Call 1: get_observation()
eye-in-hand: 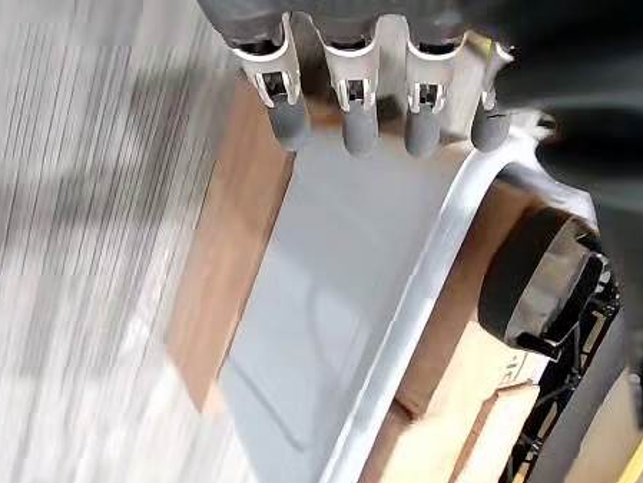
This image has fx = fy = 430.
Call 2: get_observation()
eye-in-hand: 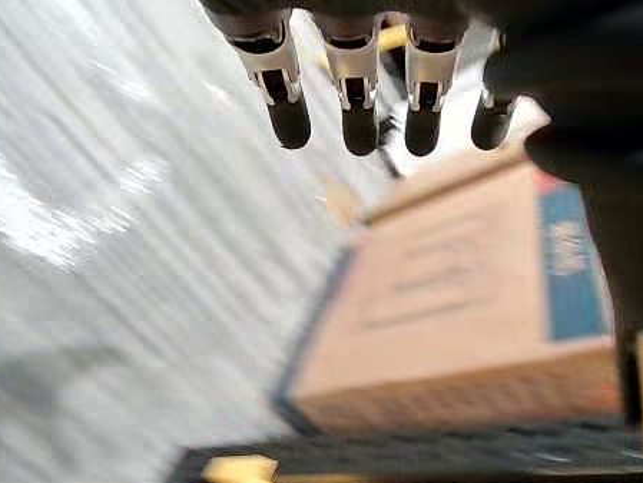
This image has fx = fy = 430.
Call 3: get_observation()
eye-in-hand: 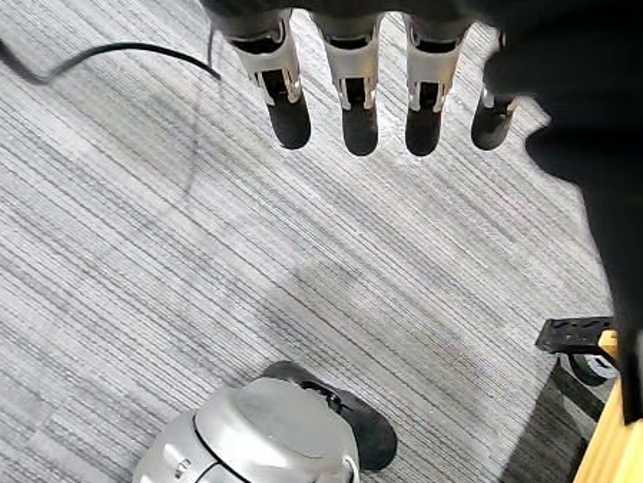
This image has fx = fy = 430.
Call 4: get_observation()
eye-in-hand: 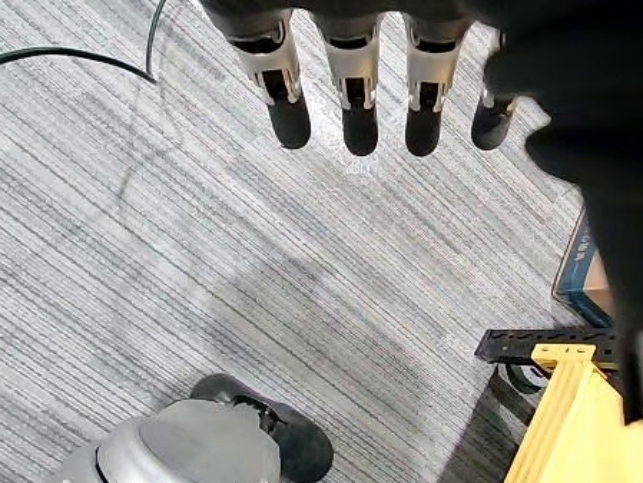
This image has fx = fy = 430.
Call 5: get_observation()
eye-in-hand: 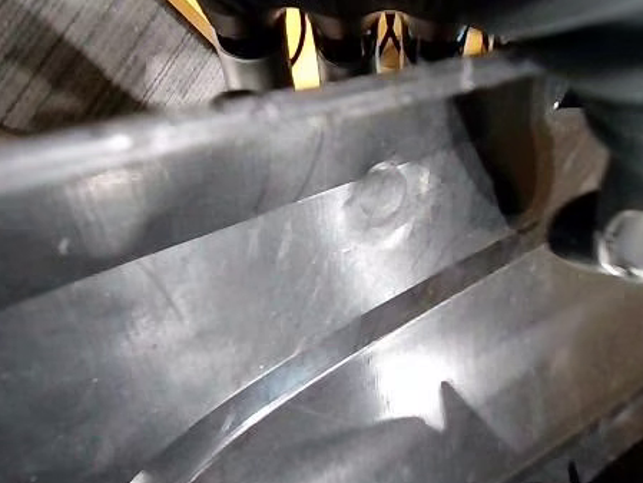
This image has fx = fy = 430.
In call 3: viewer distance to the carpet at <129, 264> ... 538 millimetres
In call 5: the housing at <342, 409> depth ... 99 millimetres
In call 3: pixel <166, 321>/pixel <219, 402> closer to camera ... pixel <219, 402>
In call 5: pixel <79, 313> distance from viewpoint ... 71 millimetres
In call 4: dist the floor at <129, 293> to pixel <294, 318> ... 193 millimetres
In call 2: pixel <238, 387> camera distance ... 766 millimetres
